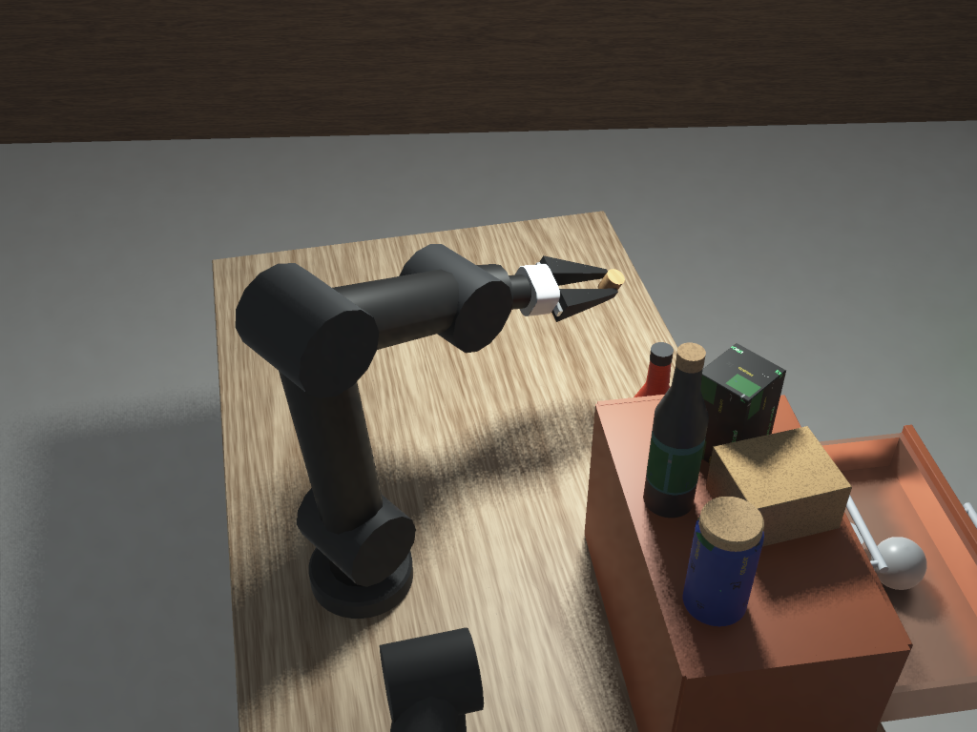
what is distance between the cylinder at (612, 279) and the box at (782, 482)
[m] A rough figure will do.
Answer: 0.5m
quick check: the box at (782, 482) or the cylinder at (612, 279) closer to cam?
Answer: the box
What distance separates the ball at (902, 563) from the jar at (723, 560)? [m] A rough figure will do.
Answer: 0.4m
Please tell me the depth of the jar at (723, 560) as seen from the camera. [m] A rough figure will do.
Answer: 1.1m
I want to know how far the ball at (902, 563) is from the camera. [m] A rough figure will do.
Answer: 1.4m
So how far away from us is point (511, 192) in this picture? [m] A rough figure will do.
Answer: 3.8m
